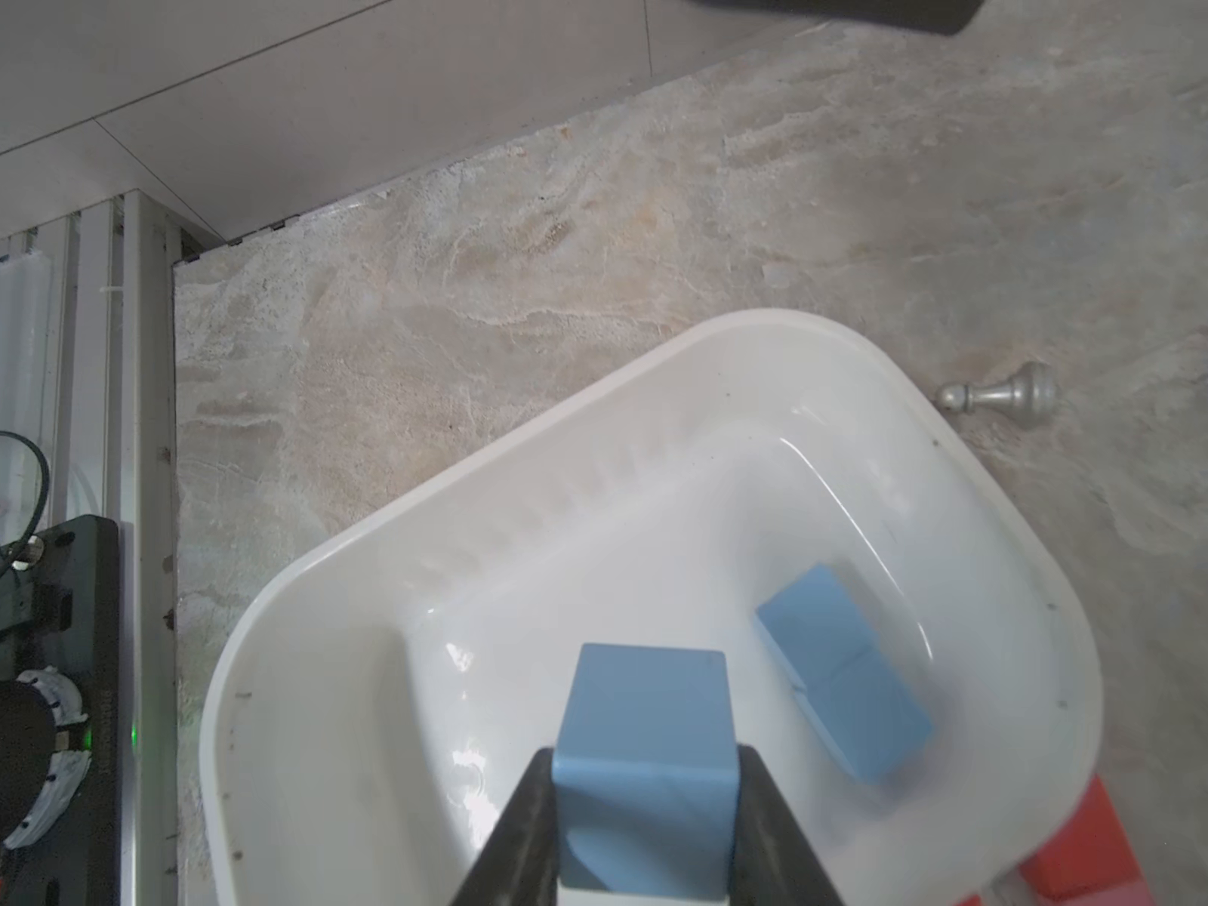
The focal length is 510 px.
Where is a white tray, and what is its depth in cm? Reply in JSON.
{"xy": [760, 454], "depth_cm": 23.5}
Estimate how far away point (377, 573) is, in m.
0.195
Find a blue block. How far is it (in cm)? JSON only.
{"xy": [644, 762], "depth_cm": 7.9}
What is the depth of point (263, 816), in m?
0.162
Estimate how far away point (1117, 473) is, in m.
0.214
